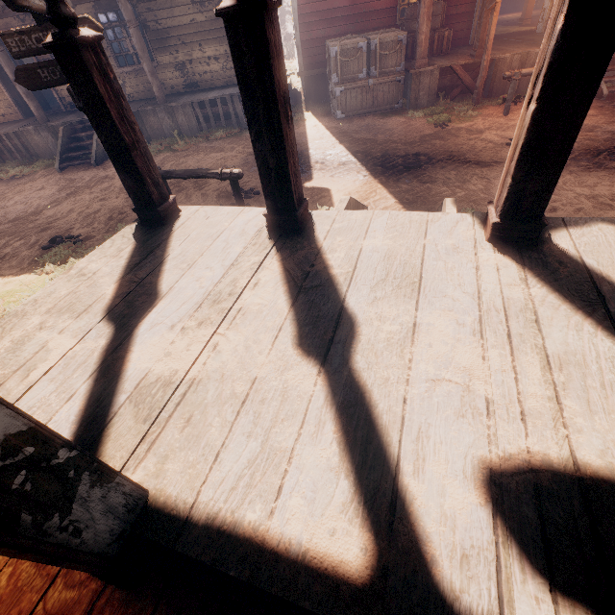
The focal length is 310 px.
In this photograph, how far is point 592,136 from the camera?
6.20 meters

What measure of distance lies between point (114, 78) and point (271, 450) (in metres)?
3.45

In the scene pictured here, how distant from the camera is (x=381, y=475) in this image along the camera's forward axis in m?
1.38

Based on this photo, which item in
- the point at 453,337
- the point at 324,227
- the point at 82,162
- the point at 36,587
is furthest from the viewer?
the point at 82,162

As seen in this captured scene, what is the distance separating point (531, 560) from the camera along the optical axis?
3.69ft

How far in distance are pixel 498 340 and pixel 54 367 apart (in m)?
2.92

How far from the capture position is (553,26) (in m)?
1.71

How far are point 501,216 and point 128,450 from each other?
2941mm

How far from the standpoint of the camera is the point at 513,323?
1908 mm

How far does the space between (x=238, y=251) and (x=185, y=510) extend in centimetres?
211

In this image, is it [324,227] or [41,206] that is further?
[41,206]

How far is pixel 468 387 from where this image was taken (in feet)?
5.36

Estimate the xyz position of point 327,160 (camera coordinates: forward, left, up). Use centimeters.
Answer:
(716, -46, 341)

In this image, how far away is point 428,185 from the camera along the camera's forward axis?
18.3ft

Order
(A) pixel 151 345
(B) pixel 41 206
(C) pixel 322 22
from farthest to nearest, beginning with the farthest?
(C) pixel 322 22, (B) pixel 41 206, (A) pixel 151 345

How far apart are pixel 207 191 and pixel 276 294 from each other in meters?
5.33

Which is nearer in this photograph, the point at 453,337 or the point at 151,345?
the point at 453,337

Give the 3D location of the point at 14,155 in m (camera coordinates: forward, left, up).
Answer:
(10.56, 10.05, 5.23)

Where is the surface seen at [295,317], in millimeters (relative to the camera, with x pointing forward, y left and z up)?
(2182, 85, -72)

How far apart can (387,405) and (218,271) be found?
6.03ft

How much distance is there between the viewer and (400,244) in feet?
8.71

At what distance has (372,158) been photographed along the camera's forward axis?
6.93 meters

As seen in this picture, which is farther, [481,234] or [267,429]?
[481,234]
